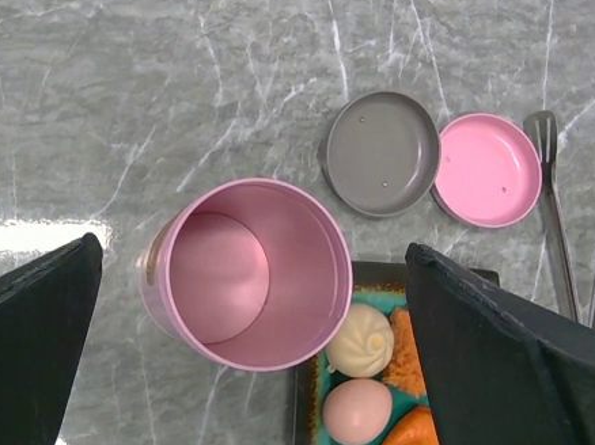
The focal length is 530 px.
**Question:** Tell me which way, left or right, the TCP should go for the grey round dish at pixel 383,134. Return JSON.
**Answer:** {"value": "right"}

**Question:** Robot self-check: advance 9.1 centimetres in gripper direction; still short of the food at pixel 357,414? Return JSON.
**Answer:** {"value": false}

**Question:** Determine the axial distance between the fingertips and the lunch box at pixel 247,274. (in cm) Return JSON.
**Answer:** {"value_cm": 14.2}

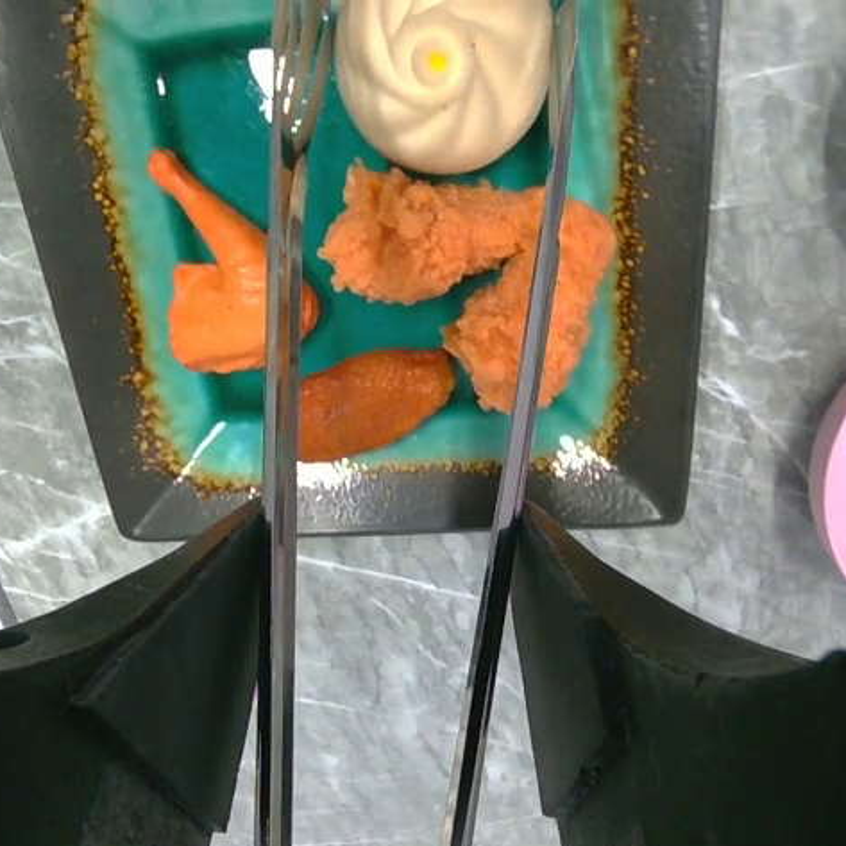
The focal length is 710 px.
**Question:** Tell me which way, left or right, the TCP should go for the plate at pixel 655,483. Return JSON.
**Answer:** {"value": "right"}

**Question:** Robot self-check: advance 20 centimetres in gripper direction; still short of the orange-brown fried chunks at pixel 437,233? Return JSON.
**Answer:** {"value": false}

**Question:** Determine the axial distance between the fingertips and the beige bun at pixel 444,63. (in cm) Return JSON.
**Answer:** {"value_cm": 9.7}

